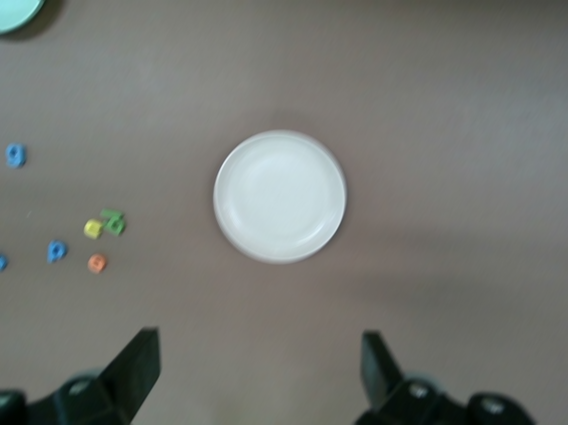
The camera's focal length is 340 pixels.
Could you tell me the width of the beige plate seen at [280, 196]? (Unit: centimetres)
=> 19.9 cm
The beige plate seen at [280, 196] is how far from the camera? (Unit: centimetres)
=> 53.8 cm
